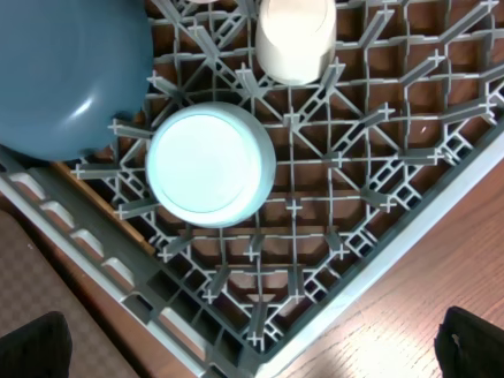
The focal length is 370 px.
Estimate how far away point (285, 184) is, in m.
0.39
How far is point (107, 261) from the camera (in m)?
0.35
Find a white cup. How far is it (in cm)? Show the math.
Pixel: (295, 29)
Edge pixels: (256, 42), (334, 42)
Size in pixels = 334 − 256 = 78 px
Real size ≈ 6.3 cm
Depth = focal length × real size / size in pixels = 370 × 6.3 / 78 = 29.9 cm
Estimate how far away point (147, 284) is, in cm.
36.9
